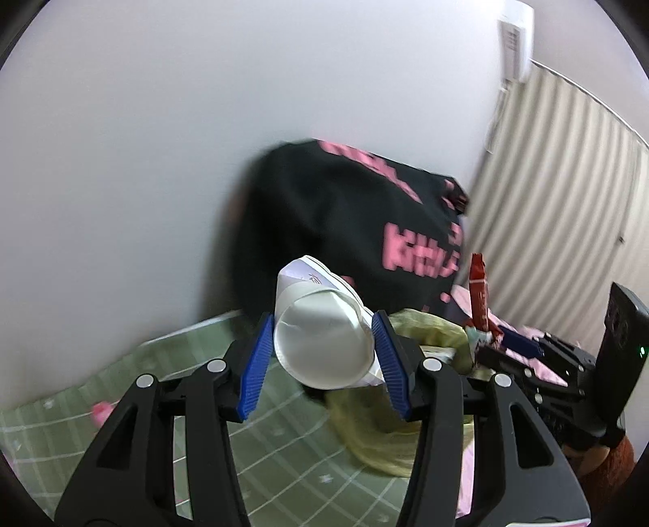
Which one is more in the foreground, the crushed white paper cup @ (325, 341) or the bag @ (390, 438)?
=> the crushed white paper cup
What's the depth to the spot at pixel (522, 235)? Write numbers in words.
=> one hundred forty-seven centimetres
Need to know how much deeper the green checked bedcover @ (284, 458) is than the wrapper @ (479, 292). Write numbers in words.
=> four centimetres
Which is at less depth: the spot at pixel (307, 127) or the spot at pixel (356, 127)?
=> the spot at pixel (307, 127)
What is the Euclidean distance between the spot at pixel (398, 323) and the green checked bedcover @ (284, 458)? Write numbers in words.
=> twenty-five centimetres
How far does the spot at pixel (398, 323) lie from the point of view of this shot? Write numbers in words.
=> thirty-six centimetres
How far is the crushed white paper cup @ (325, 341) from the bag @ (390, 438)? Write numbers in words.
=> twenty-four centimetres
